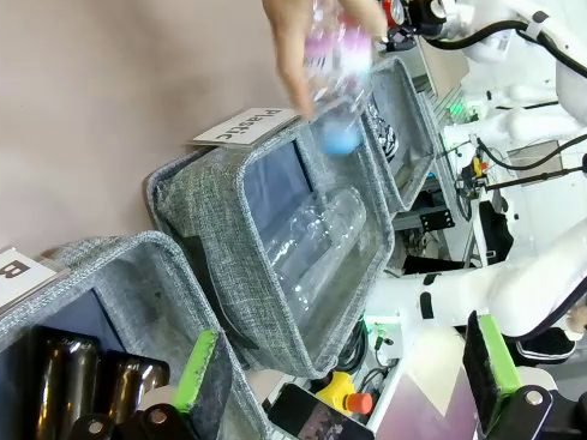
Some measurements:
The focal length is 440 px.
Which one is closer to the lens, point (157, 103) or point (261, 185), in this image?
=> I'd say point (157, 103).
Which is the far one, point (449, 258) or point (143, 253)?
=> It would be point (449, 258).
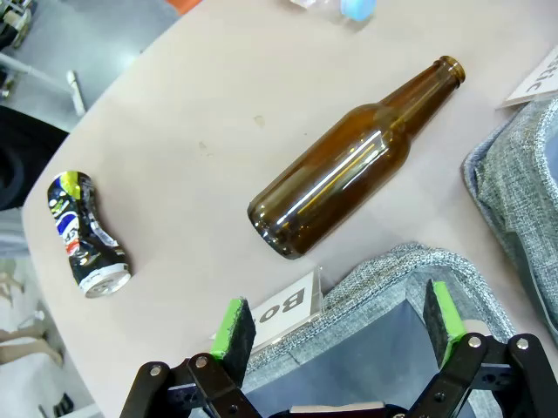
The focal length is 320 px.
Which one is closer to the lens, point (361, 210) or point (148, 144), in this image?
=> I'd say point (361, 210).
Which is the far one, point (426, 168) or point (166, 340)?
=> It would be point (166, 340).
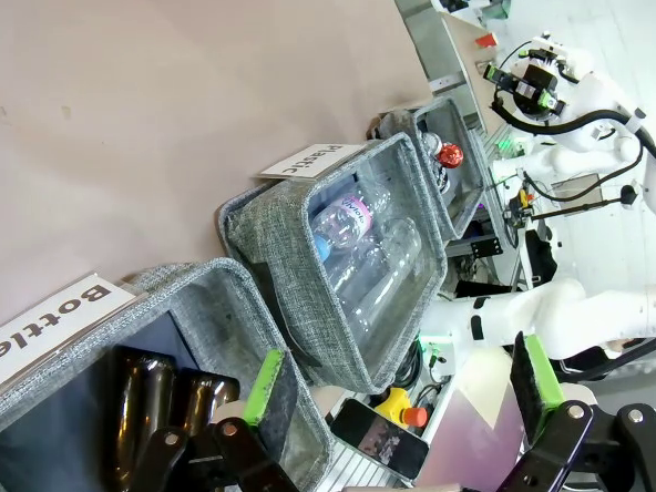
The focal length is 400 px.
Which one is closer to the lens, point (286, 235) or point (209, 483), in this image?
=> I'd say point (209, 483).
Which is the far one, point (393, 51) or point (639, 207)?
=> It would be point (639, 207).
